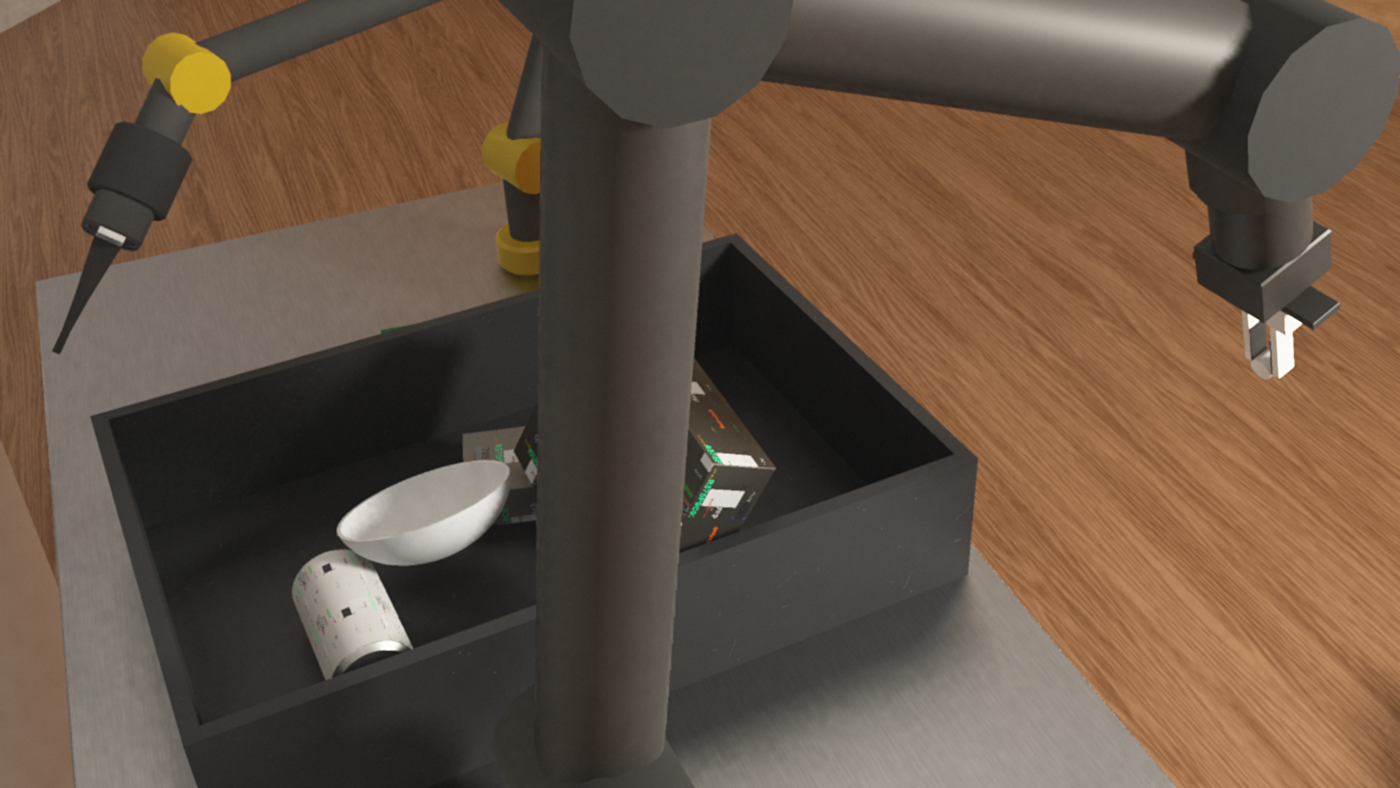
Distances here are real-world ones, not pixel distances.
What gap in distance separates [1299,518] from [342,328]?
1.426 meters

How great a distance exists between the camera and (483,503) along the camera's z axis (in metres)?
1.150

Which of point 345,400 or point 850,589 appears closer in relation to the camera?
point 850,589

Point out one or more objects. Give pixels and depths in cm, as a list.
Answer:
- bowl (425, 509): 125.3 cm

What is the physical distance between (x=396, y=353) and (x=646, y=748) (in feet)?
1.826

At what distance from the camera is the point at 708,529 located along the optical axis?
43.75 inches

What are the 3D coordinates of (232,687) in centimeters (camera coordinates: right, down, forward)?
(-35.6, 22.3, 114.9)

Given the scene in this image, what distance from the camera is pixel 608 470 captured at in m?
0.766

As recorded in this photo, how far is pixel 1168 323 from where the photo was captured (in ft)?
8.652

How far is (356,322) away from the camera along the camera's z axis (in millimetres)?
1568

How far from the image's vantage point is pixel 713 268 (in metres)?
1.441

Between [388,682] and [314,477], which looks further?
[314,477]

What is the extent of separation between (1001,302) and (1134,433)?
16.64 inches

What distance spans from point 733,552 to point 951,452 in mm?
199

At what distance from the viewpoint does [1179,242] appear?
2.859 meters

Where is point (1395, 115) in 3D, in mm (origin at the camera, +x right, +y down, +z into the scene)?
(1500, -601, 3257)

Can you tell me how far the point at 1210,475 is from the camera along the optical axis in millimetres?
2296

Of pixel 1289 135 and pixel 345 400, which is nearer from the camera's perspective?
pixel 1289 135
